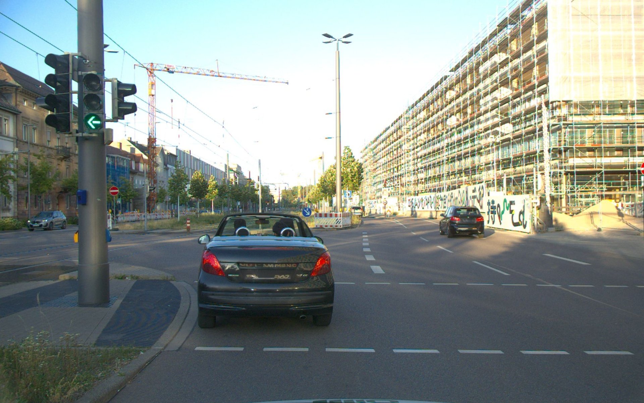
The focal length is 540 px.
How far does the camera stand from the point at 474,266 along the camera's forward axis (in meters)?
14.3

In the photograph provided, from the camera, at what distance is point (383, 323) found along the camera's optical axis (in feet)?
23.6

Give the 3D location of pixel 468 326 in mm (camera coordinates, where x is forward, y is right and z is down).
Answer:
(7097, 1850, 1606)

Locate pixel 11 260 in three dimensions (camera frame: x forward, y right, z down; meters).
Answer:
(16.70, -9.74, 1.84)

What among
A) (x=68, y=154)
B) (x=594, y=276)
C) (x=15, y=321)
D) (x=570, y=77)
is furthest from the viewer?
(x=68, y=154)

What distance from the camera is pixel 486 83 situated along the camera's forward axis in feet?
226

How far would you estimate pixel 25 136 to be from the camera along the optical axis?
63.2 metres

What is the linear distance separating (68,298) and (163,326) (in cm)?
272

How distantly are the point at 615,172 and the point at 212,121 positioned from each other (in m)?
36.7

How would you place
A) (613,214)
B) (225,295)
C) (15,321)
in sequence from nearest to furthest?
(225,295)
(15,321)
(613,214)

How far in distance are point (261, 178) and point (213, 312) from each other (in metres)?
31.5

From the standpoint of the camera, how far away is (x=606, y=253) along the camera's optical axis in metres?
19.2

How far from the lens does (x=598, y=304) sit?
8.78 m

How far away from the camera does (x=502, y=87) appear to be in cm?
6610

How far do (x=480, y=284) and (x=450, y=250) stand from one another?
8892 millimetres

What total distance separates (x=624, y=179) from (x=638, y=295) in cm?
4549

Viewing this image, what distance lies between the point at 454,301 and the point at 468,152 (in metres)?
67.3

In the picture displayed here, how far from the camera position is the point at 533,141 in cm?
5558

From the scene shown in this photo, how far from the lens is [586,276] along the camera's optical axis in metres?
12.5

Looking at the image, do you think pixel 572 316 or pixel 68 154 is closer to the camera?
pixel 572 316

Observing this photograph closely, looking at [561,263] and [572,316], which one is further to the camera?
[561,263]

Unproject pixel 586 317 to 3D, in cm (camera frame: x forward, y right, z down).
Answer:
(767, 367, 161)

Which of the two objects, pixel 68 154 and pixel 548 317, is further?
pixel 68 154
